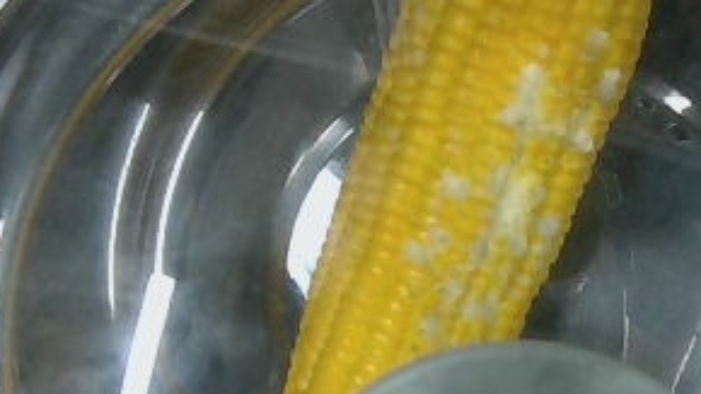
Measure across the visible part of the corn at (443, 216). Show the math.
Actual size: about 4.7 cm
Endpoints: (346, 182), (553, 255)
Size in the image = sqrt((553 - 346)^2 + (255 - 182)^2) = 219 px
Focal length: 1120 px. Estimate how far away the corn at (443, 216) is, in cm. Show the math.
Distance = focal length * actual size / size in the image = 1120 * 4.7 / 219 = 24.0 cm
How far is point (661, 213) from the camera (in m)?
0.288
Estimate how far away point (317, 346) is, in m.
0.246
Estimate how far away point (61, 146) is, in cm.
20.4
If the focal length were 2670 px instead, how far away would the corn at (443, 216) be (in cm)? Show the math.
Distance = focal length * actual size / size in the image = 2670 * 4.7 / 219 = 57.3 cm
